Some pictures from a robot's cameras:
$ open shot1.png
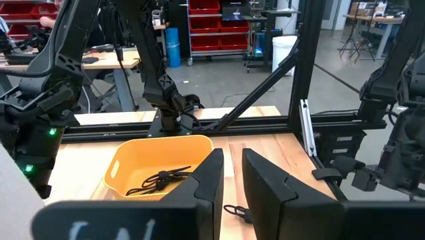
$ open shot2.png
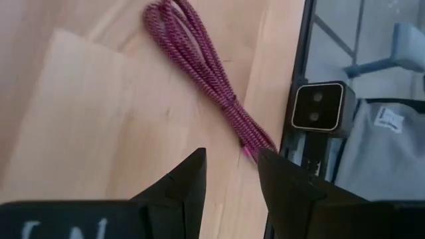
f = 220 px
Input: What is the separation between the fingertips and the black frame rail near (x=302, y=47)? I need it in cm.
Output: 18.6
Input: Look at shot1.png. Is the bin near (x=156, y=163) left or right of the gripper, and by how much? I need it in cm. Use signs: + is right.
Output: -15.0
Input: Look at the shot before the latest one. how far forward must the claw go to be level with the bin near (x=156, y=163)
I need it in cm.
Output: 35.1
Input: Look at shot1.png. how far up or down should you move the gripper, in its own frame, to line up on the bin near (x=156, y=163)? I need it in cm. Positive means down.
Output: 21.2
